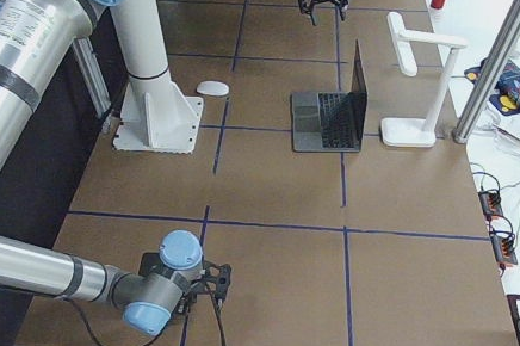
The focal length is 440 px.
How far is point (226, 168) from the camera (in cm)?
137.3
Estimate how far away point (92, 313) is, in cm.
109.3
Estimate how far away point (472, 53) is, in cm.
191.5
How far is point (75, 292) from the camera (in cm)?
79.2
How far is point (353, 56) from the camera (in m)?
1.678
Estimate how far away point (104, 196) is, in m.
1.305
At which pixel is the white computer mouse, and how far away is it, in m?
(205, 87), 1.579 m
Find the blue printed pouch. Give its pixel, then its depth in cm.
(514, 90), 171.9 cm
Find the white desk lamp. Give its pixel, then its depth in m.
(421, 131), 1.440 m
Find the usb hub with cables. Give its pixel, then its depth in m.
(490, 198), 1.390 m
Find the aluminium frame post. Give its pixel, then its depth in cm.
(495, 73), 122.3 cm
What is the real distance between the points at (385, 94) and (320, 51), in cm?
34.4
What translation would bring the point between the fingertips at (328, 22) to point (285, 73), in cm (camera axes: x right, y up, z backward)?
-10.9, -2.2, -34.9
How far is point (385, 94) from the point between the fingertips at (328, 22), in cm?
39.4
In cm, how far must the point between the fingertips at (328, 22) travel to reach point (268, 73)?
39.5
